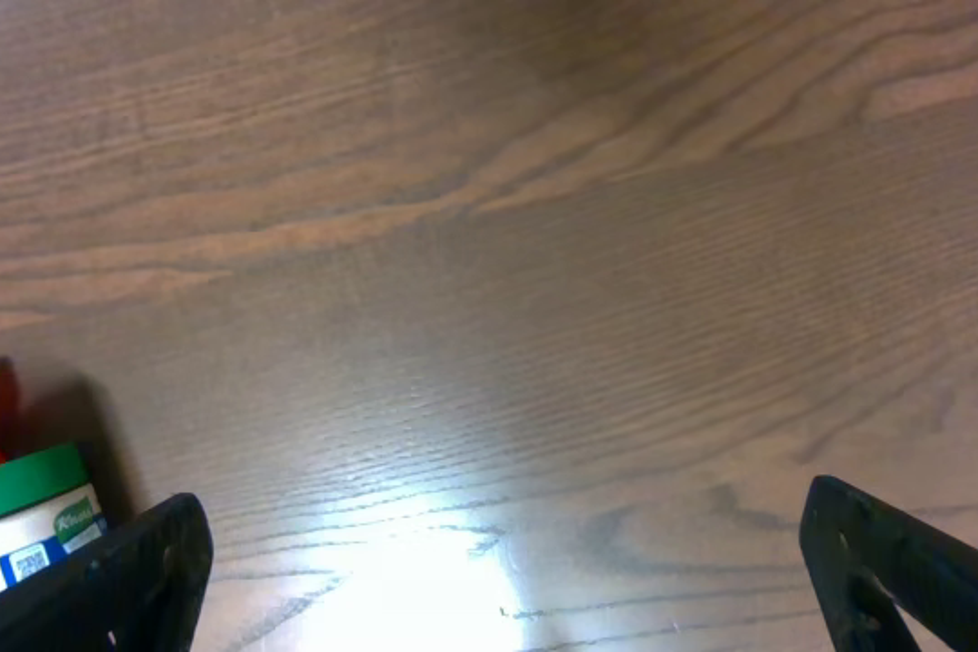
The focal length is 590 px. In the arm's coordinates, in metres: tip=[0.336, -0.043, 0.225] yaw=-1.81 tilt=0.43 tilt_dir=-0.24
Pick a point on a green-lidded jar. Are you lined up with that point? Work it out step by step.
Green-lidded jar: at (13, 517)
Where the gripper would land: (495, 387)
Gap right in the image ≈ -0.227 m
Gap up in the image ≈ -0.056 m
Image right, in the arm's axes = (cos(yaw), sin(yaw)) = (cos(-1.81), sin(-1.81)) = (-0.237, -0.972)
Image up, in the arm's axes = (-sin(yaw), cos(yaw)) = (0.972, -0.237)
Move = gap right * image right + gap up * image up = -0.227 * (-0.237, -0.972) + (-0.056) * (0.972, -0.237) = (-0.001, 0.234) m
Target = tip + move = (0.336, -0.043) + (-0.001, 0.234) = (0.335, 0.191) m
Length of the move = sqrt((-0.001)^2 + 0.234^2) = 0.234 m
Lined up (within 0.02 m)? 0.234 >= 0.02, so no
